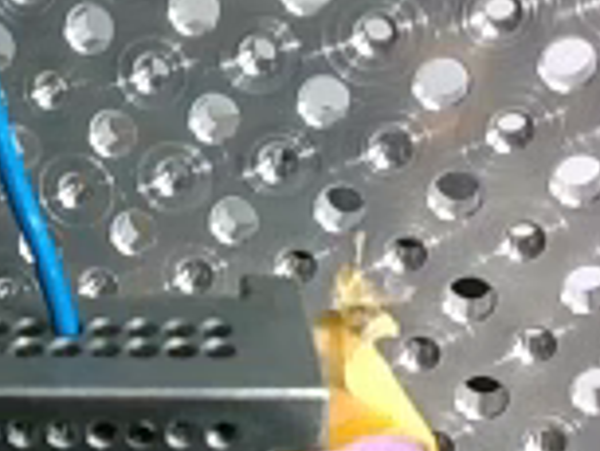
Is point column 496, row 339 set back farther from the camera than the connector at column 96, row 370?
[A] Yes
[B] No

A

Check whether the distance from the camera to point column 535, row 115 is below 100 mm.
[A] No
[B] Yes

A

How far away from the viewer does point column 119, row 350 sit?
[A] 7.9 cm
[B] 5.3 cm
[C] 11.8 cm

C

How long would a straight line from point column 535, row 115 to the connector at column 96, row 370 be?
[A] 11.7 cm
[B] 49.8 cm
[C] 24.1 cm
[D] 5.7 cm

A

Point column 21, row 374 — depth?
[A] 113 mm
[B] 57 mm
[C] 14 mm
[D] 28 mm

A

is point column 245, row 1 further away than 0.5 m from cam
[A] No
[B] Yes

A

